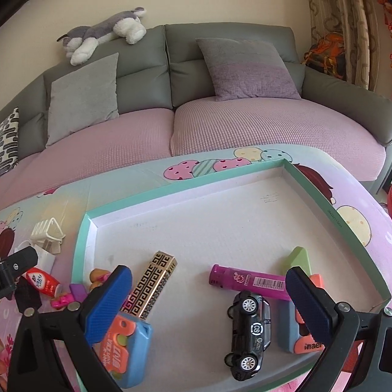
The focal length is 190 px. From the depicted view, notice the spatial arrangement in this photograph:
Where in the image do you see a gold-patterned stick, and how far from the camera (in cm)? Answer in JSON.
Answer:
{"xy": [152, 285], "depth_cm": 14.9}

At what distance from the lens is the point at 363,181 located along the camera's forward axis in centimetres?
46.6

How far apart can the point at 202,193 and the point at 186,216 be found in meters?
0.04

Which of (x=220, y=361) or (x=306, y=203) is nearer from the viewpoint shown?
(x=220, y=361)

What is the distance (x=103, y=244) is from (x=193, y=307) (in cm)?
13.9

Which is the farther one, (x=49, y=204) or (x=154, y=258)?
(x=49, y=204)

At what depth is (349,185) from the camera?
0.23 metres

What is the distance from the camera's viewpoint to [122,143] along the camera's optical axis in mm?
468

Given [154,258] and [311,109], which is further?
[311,109]

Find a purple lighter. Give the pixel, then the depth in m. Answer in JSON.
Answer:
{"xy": [249, 281], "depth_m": 0.134}

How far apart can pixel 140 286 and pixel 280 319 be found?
12.8 centimetres

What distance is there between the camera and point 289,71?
2.486ft

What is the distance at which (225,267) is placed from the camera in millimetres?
169

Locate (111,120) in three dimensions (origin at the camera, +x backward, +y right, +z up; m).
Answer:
(-0.681, -0.356, 0.324)

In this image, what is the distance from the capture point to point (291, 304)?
0.11 meters

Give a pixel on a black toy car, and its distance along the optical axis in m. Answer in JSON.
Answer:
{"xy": [250, 324], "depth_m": 0.101}

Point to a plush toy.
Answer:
(102, 28)

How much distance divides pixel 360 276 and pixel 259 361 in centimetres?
13.8

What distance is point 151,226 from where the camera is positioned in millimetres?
220

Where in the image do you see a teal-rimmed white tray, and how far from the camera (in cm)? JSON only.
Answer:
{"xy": [180, 188], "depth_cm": 23.3}

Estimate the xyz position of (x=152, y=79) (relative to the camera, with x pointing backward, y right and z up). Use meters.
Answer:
(-0.759, -0.216, 0.569)

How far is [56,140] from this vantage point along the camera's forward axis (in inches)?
25.55
